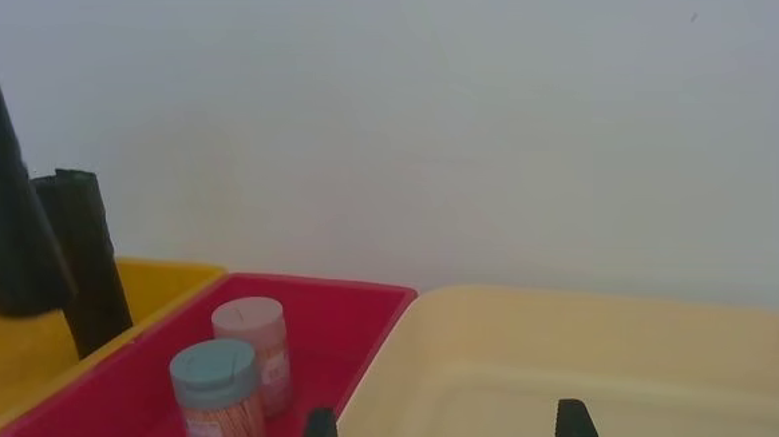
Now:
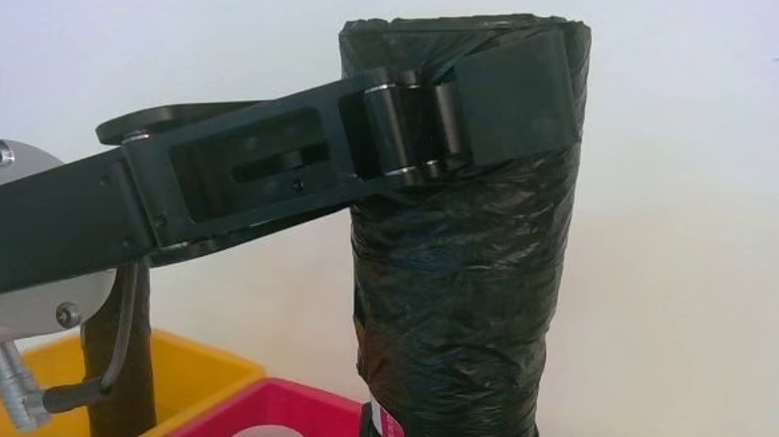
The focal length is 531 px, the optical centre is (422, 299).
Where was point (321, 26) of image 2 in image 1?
out of view
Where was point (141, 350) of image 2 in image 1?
[110, 264]
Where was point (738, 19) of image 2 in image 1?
out of view
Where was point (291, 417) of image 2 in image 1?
hidden
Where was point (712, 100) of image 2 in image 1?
out of view
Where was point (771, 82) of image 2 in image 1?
out of view
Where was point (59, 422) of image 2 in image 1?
[43, 350]
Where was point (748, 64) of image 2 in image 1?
out of view
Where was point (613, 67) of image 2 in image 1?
out of view
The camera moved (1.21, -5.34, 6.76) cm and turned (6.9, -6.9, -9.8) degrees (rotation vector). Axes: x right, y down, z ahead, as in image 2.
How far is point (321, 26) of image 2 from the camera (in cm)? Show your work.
Match in image 1: out of view, so can't triangulate
Depth by eye ~ 43.4 cm
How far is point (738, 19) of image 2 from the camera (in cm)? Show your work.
Match in image 1: out of view, so can't triangulate
Depth by eye ~ 33.0 cm
